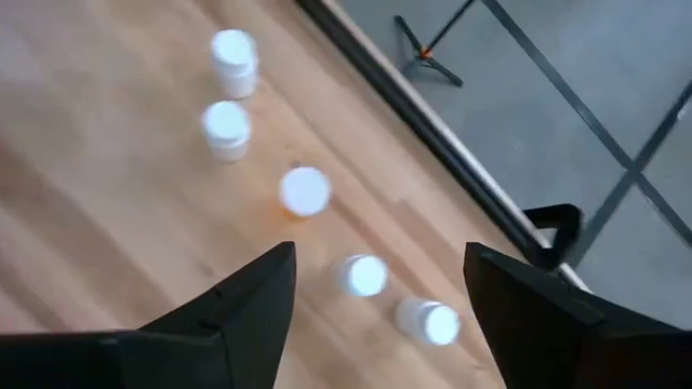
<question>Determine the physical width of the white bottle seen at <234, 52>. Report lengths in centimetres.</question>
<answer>roughly 3.9cm</answer>
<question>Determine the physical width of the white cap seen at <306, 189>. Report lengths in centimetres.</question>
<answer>roughly 4.6cm</answer>
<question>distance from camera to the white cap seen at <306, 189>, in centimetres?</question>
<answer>roughly 32.3cm</answer>
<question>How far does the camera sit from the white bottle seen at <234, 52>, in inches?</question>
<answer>roughly 12.7in</answer>
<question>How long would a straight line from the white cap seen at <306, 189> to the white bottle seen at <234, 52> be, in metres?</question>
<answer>roughly 0.143m</answer>
